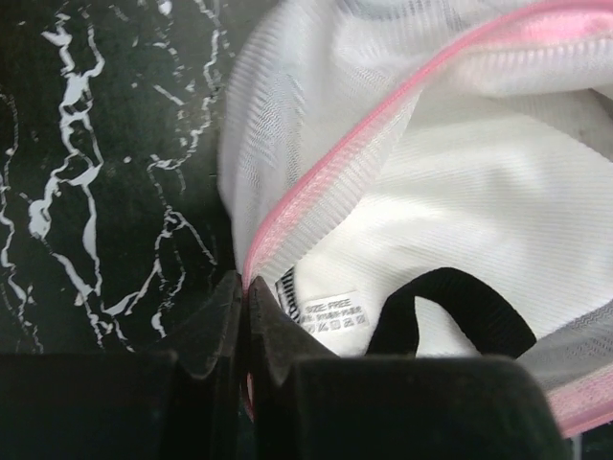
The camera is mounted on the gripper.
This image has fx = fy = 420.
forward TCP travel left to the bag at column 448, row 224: 4 centimetres
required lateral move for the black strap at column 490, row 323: right
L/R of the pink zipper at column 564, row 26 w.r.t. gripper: right
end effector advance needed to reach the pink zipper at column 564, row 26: 6 centimetres
